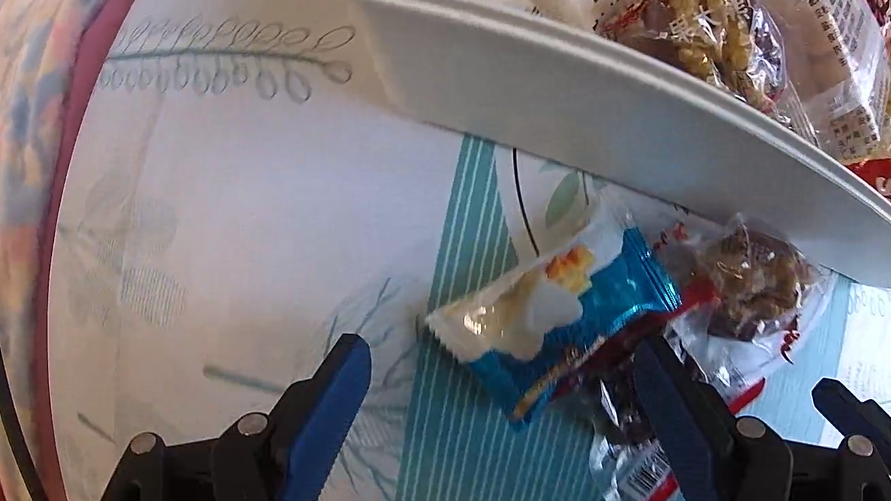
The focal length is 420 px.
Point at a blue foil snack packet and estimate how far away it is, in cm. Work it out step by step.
Position in the image: (532, 325)
Opposite edges: (473, 372), (645, 242)
Size in the image = √((645 − 473)² + (372 − 242)²) = 216 px
Actual size ≈ 7.2 cm
Distance from the camera = focal length × actual size / size in the image = 420 × 7.2 / 216 = 14.0 cm
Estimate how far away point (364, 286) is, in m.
0.144
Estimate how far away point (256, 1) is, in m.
0.147
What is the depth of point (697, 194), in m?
0.137
